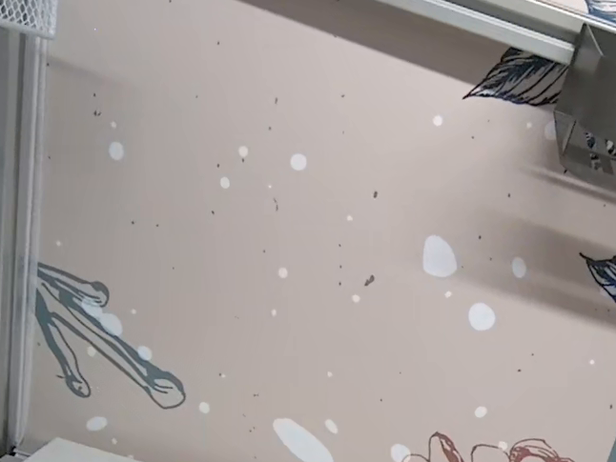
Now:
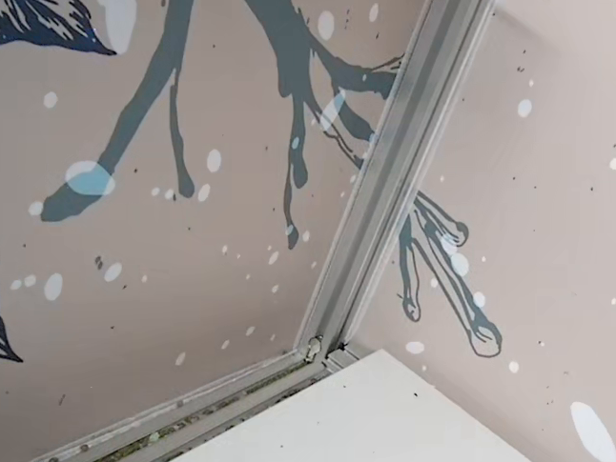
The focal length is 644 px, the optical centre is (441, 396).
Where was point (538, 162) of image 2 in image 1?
[151, 200]
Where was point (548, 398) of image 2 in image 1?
[249, 426]
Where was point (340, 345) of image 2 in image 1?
[9, 449]
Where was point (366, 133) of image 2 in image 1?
out of view
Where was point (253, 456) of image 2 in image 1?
out of view
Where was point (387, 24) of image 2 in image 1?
out of view
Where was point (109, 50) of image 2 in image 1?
out of view
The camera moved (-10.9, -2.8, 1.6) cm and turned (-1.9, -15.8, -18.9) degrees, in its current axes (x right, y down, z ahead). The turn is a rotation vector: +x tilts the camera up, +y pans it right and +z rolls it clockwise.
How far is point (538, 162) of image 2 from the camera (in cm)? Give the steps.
Same point in image 1: (151, 200)
Lens distortion: small, but non-square pixels can throw off triangulation
Estimated depth ≈ 55.0 cm
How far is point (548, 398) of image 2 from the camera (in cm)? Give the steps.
Same point in image 1: (249, 426)
Lens distortion: small
With the camera's turn undone = (249, 426) rotated by (1.9, 15.8, 18.9) degrees = (433, 371)
Parallax in x = 433 - 548 = -115 px
Pixels from centre = 433 - 441 = -8 px
Depth = (focal length * move right - pixels from centre * move ahead) / parallax = (644 * (-10.9) - (-8) * 1.6) / (-115) = (-7019.6 - (-12.8)) / (-115) = -7006.8 / (-115) = 60.9 cm
